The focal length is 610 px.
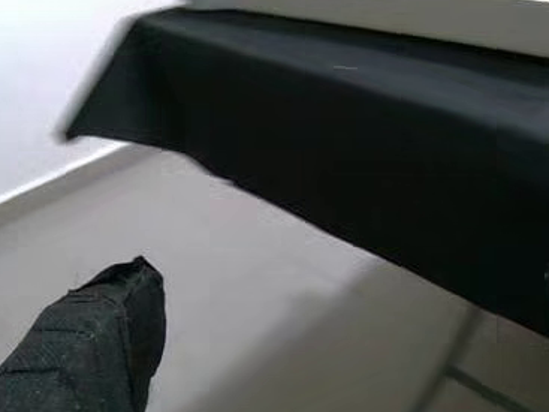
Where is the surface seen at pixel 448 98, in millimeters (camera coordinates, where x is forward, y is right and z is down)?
(296, 87, -54)

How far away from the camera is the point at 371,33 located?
410mm

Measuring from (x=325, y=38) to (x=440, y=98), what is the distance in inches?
5.42

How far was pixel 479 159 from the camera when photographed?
0.893 feet

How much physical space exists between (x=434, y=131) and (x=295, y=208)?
0.116 meters

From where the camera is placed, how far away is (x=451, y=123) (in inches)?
11.10

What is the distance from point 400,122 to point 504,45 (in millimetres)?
105

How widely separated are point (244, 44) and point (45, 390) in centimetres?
36.5

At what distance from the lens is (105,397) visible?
0.258 feet

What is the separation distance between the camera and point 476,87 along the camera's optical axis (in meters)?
0.306

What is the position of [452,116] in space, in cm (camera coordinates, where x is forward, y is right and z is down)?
(28.3, 8.5, -4.3)

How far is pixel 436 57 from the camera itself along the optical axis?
1.159ft

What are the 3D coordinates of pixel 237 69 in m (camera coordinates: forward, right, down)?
(0.397, -0.024, -0.089)

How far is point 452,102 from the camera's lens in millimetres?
290

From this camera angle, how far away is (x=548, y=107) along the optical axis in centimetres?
27.3

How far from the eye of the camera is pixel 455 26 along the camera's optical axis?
0.372m
